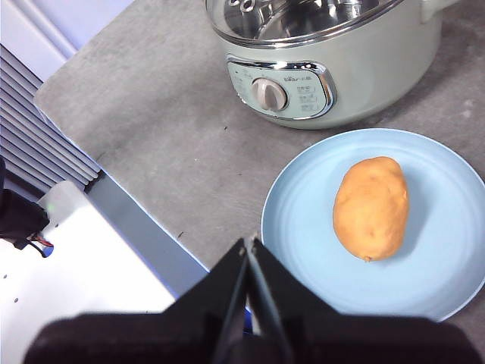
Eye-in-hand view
[INFO] width of the knob in scene (meters): 0.040
[INFO] the potato span (meters): 0.089
[INFO] greater camera distance (the potato, the lid): lid
